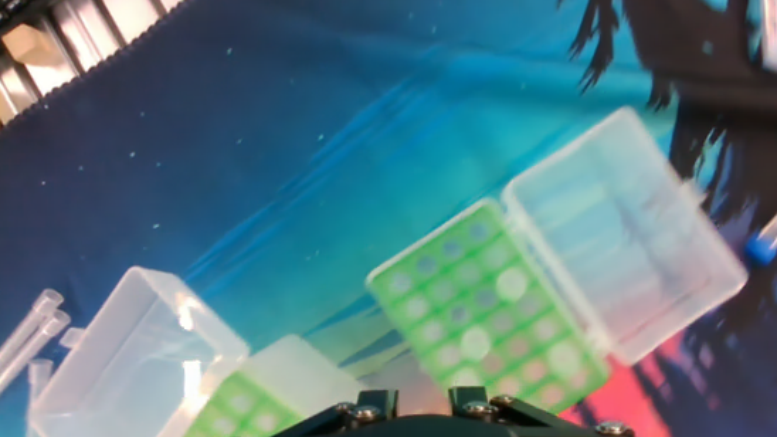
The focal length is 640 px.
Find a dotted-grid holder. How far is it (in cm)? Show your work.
Location: (477, 312)
Endpoints: (425, 370), (549, 287)
Span in the image = √((549 − 425)² + (370 − 287)²) = 149 px
Actual span ≈ 8.5 cm
Distance from the camera = focal length × actual span ÷ span in the image = 640 × 8.5 ÷ 149 = 36.5 cm
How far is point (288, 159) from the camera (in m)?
0.498
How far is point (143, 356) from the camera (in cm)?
50.7
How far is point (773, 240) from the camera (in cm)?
47.2
